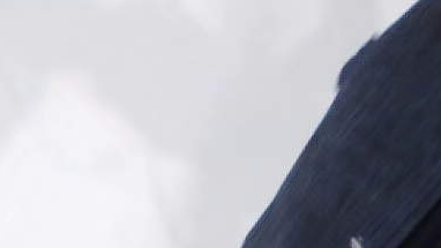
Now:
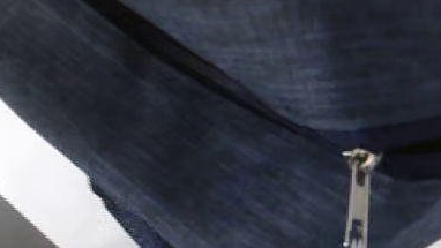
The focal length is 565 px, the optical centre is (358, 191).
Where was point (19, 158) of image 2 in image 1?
out of view
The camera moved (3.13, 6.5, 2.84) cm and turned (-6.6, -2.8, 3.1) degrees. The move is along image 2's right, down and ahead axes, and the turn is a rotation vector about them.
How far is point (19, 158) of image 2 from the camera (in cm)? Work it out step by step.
Match in image 1: out of view, so can't triangulate
Estimated depth ≈ 51.9 cm
